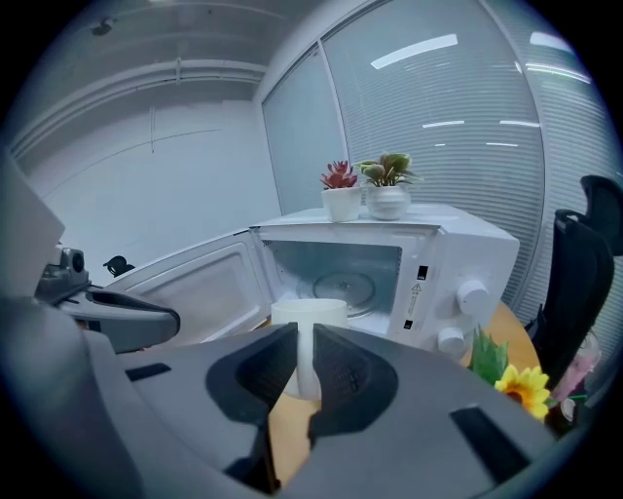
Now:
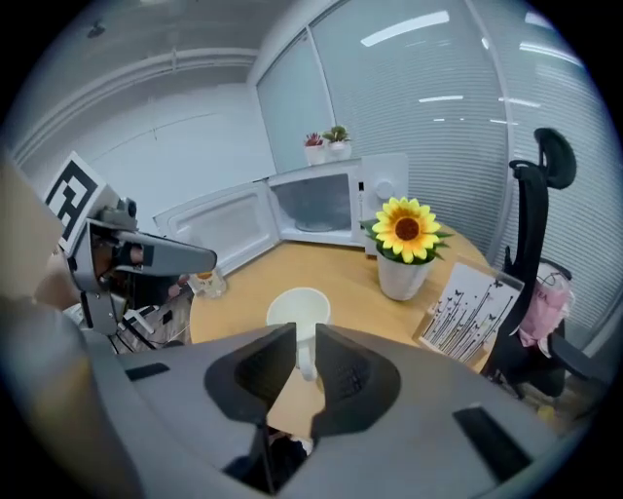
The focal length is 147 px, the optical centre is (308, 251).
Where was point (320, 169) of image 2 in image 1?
[349, 231]
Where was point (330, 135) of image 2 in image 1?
[377, 173]
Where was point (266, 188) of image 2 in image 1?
[256, 242]
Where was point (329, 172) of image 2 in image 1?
[366, 239]
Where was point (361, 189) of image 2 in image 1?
[421, 277]
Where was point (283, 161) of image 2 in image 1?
[286, 186]
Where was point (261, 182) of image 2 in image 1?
[248, 234]
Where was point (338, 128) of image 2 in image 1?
[395, 158]
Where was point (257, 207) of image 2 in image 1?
[241, 270]
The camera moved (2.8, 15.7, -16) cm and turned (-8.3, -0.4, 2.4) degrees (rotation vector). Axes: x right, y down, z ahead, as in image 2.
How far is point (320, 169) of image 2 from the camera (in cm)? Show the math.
Same point in image 1: (349, 231)
Lens distortion: too large to triangulate
Depth by eye ≈ 36.3 cm
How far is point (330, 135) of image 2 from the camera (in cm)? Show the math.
Same point in image 1: (377, 173)
Lens distortion: too large to triangulate
Depth by eye ≈ 30.5 cm
